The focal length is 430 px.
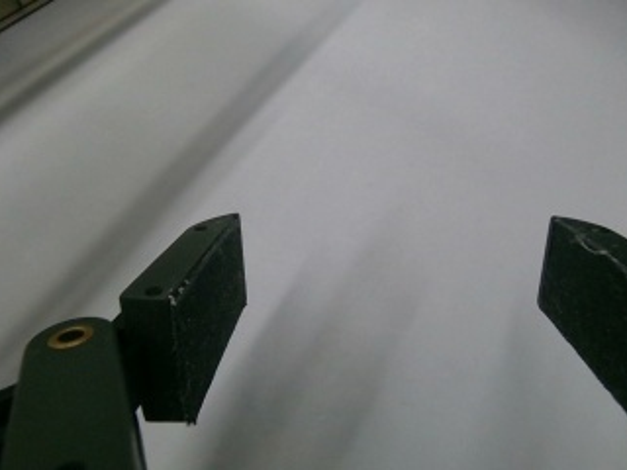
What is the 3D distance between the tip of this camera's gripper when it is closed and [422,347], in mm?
46

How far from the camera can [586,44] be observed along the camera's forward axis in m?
0.222

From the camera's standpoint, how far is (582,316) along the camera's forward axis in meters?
0.082

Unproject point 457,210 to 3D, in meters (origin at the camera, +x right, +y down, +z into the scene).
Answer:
(0.057, -0.010, 0.162)

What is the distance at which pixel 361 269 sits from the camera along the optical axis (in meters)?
0.148

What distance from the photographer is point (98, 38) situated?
18.6 cm

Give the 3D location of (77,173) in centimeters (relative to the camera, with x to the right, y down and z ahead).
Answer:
(-8.2, -2.2, 15.6)

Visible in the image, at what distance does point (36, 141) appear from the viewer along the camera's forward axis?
161mm

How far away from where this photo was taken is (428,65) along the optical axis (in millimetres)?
200

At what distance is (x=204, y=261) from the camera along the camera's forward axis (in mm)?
79

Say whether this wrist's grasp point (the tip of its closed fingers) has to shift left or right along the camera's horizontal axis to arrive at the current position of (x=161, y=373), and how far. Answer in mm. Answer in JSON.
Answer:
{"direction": "left", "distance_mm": 44}

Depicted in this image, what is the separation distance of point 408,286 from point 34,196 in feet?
0.428

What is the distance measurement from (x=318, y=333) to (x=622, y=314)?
0.086m

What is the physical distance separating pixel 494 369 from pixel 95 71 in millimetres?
188

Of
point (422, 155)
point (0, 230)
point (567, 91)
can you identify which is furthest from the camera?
point (567, 91)

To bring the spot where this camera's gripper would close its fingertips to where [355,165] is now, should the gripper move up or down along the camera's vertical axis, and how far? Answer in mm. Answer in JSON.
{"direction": "up", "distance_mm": 30}

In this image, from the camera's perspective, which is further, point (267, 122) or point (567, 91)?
point (567, 91)

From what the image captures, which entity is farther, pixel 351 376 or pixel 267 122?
pixel 267 122

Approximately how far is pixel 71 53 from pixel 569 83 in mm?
230

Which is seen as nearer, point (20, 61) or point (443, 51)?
point (20, 61)

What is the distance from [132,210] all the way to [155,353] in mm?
94

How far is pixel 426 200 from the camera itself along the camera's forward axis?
0.536 feet

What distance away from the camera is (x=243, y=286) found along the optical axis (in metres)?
0.104

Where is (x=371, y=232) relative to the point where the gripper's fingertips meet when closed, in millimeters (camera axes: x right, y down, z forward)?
(2, -3, 45)

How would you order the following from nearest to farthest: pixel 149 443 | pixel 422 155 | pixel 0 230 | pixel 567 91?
pixel 149 443
pixel 0 230
pixel 422 155
pixel 567 91

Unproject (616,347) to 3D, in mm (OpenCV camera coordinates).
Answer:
(56, 21, 73)

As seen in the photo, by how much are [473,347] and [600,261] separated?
0.228 ft
